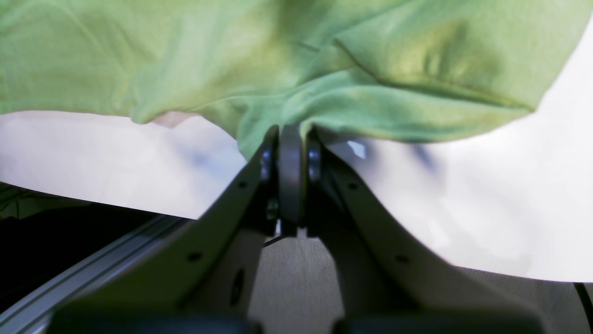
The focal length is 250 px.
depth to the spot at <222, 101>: 15.2 cm
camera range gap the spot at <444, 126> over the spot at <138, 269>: 6.5 cm
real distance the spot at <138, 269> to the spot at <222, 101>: 11.7 cm
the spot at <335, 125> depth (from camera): 12.6 cm
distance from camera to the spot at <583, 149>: 11.5 cm
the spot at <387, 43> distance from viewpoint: 11.1 cm
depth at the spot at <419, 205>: 14.8 cm
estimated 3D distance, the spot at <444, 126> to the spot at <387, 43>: 4.6 cm
